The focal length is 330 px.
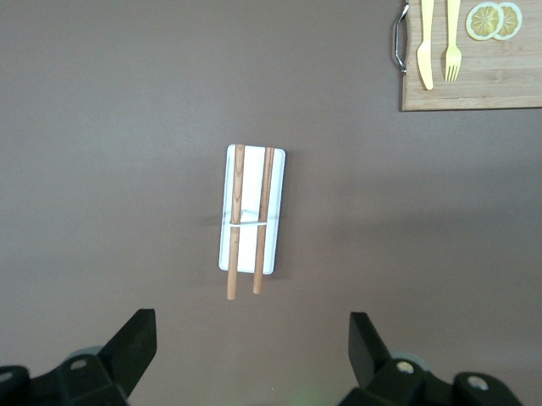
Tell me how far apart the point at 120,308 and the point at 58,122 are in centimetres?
37.5

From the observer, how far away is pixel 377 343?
12.1cm

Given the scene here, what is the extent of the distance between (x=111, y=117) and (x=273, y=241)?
0.374 m

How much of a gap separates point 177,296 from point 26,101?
455 millimetres

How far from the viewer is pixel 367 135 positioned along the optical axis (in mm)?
597

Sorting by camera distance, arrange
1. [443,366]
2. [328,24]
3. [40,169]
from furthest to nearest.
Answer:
[443,366], [40,169], [328,24]

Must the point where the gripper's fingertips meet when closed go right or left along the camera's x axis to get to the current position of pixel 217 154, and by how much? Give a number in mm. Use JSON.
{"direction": "left", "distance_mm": 94}

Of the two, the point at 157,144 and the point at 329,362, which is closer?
the point at 157,144

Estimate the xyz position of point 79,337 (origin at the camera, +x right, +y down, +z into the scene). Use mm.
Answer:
(-398, 269, 665)

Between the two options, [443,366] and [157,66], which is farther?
[443,366]

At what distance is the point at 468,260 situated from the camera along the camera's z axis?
63.3 centimetres

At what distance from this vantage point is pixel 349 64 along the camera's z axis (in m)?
0.578

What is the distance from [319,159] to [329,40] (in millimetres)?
208

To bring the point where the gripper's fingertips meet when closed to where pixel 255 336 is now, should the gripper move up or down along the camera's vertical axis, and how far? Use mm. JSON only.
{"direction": "down", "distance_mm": 200}

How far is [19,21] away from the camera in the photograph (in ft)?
1.869

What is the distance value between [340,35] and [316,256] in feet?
1.320

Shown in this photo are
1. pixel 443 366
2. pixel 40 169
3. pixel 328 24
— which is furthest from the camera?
pixel 443 366

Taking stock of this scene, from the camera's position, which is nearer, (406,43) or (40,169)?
(406,43)

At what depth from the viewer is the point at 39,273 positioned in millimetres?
643

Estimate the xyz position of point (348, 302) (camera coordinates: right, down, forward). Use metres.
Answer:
(0.148, 0.190, 0.649)

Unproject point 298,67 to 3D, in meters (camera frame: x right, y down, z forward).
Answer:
(0.044, -0.247, 0.579)

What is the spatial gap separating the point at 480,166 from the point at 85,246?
0.765 m

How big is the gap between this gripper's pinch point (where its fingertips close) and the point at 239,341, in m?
0.547

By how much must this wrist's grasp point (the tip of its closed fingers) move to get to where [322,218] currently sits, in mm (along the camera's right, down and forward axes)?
(102, -39, 458)

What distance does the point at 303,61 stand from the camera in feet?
1.896

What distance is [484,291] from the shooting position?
2.108 ft

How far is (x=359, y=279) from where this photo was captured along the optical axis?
2.103ft
